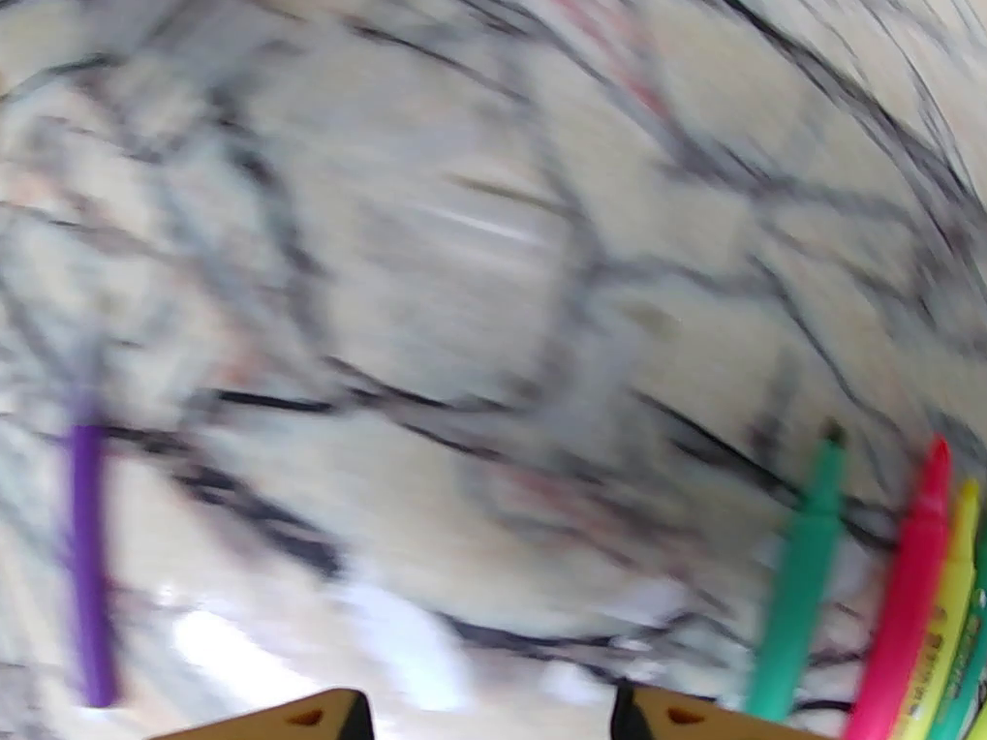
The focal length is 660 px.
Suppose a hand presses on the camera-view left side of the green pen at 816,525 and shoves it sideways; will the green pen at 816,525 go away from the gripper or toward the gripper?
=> away from the gripper
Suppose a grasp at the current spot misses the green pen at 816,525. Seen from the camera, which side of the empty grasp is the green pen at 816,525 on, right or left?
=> right
